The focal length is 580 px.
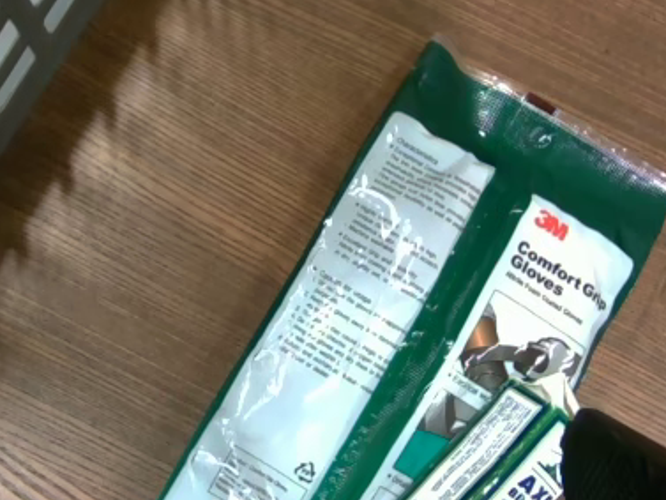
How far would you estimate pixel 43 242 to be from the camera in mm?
242

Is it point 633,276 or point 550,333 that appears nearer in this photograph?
point 550,333

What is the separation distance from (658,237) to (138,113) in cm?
24.7

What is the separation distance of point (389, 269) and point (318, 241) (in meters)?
0.032

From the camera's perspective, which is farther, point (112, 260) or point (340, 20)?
point (340, 20)

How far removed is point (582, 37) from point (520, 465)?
19.9cm

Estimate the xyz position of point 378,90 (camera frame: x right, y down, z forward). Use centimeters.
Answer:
(2.0, -7.4, 26.9)

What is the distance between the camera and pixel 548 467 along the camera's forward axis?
3.80 inches

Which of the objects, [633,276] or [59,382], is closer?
[59,382]

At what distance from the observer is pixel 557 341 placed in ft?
0.835

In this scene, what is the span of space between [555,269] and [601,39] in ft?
0.388

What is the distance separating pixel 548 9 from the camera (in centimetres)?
28.5

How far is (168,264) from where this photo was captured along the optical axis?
0.249m

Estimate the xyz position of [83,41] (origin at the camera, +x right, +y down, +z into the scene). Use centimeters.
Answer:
(-11.5, -9.7, 25.3)

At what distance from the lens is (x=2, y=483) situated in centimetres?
23.2

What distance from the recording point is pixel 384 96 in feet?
0.884

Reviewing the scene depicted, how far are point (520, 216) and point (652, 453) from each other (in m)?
0.184

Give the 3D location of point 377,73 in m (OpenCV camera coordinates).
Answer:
(0.020, -0.082, 0.270)

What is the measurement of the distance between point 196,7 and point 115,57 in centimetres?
4.4

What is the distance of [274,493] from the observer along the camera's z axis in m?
0.228

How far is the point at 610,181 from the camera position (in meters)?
0.276
